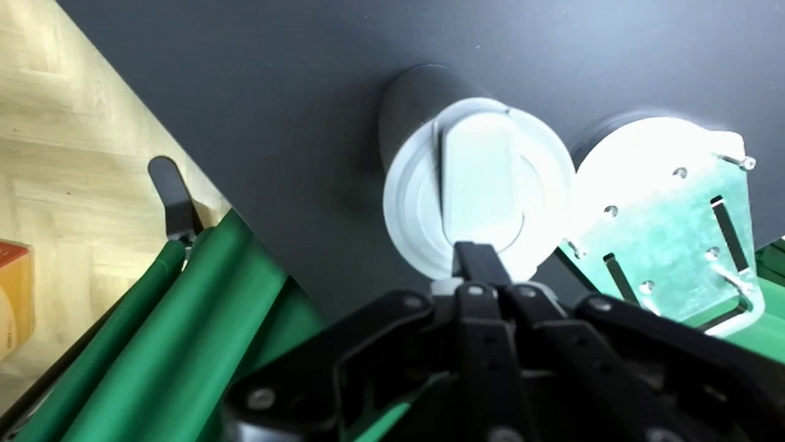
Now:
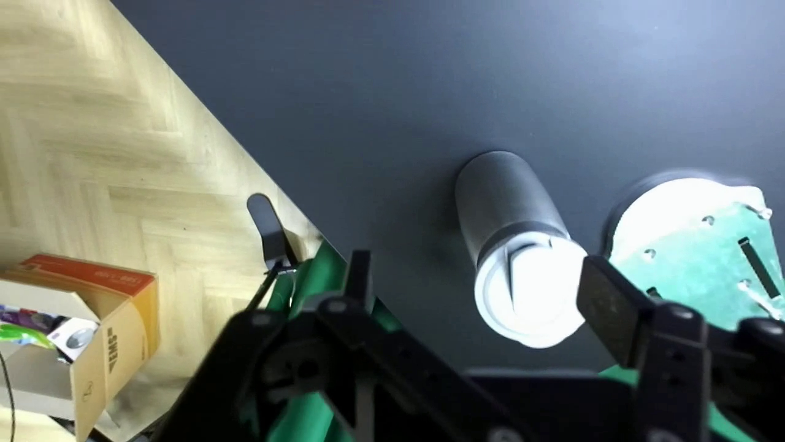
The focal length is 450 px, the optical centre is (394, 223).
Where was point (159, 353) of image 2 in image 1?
[32, 340]
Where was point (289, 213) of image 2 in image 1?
[199, 181]
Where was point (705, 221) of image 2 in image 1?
[677, 174]
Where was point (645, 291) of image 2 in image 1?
[602, 257]
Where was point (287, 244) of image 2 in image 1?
[195, 216]
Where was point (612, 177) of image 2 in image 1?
[574, 111]
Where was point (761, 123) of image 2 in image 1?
[749, 53]
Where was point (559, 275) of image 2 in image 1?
[518, 173]
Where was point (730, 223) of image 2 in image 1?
[704, 177]
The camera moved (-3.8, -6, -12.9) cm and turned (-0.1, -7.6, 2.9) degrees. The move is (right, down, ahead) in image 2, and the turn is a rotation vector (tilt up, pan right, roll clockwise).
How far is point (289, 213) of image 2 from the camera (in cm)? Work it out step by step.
Match in image 1: (199, 181)
Lens distortion: small
Without the rotation = (199, 181) rotated by (0.1, 7.6, -2.9) degrees = (265, 190)
Disparity in x = 265 − 289 = -24 px
Pixels from centre = 265 − 394 = -129 px
Depth = (focal length × move right − pixels from centre × move ahead) ÷ disparity = (450 × (-3.8) − (-129) × (-12.9)) ÷ (-24) = (-1710 − 1664.1) ÷ (-24) = -3374.1 ÷ (-24) = 140.6 cm
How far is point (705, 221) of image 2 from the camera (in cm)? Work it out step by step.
Match in image 1: (677, 174)
Lens distortion: small
Without the rotation = (677, 174) rotated by (0.1, 7.6, -2.9) degrees = (765, 151)
Disparity in y = 151 − 221 = -70 px
Pixels from centre = 151 − 223 = -72 px
Depth = (focal length × move down − pixels from centre × move ahead) ÷ disparity = (450 × (-6) − (-72) × (-12.9)) ÷ (-70) = (-2700 − 928.8) ÷ (-70) = -3628.8 ÷ (-70) = 51.8 cm
